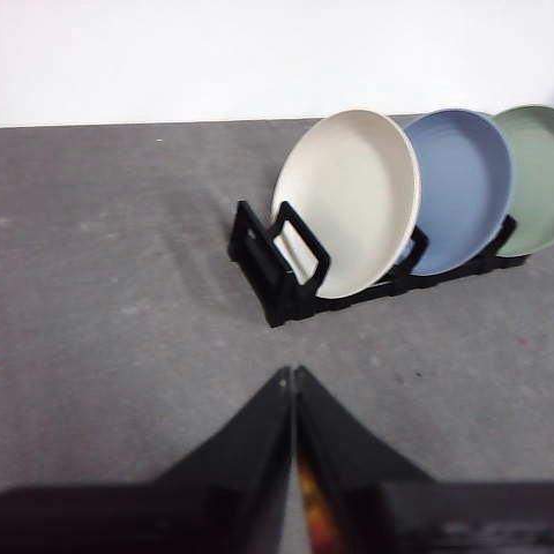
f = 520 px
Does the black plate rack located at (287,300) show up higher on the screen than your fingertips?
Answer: Yes.
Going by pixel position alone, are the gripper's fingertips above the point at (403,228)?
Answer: No.
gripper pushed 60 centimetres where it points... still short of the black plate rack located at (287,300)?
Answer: No.
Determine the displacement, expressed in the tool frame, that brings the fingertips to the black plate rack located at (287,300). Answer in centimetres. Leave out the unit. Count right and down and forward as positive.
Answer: [-0.5, 13.6, 37.3]
